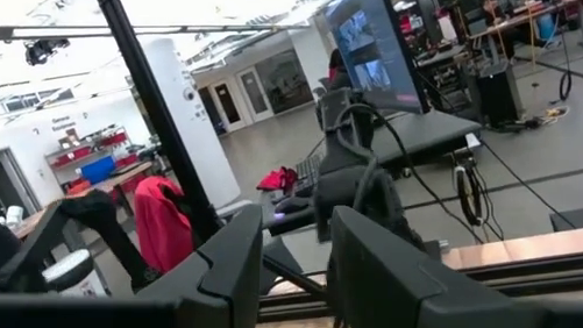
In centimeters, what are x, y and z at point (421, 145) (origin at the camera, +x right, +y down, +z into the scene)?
(39.6, -5.6, 118.6)

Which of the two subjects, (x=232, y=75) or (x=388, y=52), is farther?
(x=232, y=75)

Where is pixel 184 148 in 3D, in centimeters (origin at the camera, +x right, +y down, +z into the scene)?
(-23.0, -3.4, 79.2)

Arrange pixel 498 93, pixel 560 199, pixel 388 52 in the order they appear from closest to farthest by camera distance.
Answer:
pixel 388 52 → pixel 560 199 → pixel 498 93

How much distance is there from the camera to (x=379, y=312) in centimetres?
7.5

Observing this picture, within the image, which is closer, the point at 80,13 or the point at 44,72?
the point at 80,13

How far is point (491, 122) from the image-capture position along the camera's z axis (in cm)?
403.8

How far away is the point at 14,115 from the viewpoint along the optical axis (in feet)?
15.081

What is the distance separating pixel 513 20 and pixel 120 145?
549.5 centimetres

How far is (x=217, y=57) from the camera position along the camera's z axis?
525.8 centimetres

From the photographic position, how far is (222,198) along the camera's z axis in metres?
4.599

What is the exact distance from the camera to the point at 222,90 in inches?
209.32

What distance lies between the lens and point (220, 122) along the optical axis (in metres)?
5.349

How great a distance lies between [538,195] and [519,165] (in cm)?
65.7

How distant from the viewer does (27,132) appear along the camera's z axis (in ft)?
15.329

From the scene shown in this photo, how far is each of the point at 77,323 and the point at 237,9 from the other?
17.879ft

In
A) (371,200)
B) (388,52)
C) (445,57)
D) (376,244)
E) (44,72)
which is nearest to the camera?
(376,244)

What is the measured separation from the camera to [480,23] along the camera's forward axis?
5.069 metres

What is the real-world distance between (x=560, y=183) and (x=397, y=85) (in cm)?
221.8

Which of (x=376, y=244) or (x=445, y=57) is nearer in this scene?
(x=376, y=244)

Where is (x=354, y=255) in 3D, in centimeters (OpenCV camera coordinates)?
(1.4, 2.0, 8.6)

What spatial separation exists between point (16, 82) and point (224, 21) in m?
2.807

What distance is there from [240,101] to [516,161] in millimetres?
3440
